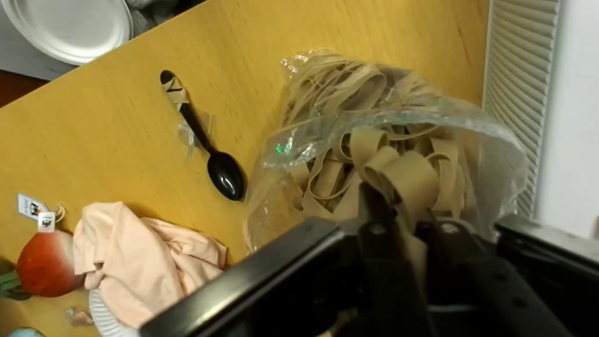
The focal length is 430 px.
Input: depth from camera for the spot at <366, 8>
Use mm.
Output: 379 millimetres
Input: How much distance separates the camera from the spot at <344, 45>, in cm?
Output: 39.7 centimetres
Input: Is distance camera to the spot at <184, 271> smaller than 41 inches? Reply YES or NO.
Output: YES
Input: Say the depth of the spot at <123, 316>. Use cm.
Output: 49.5 centimetres
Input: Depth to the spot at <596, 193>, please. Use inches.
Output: 9.7 inches
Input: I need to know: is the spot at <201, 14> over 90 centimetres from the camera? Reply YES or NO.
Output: NO
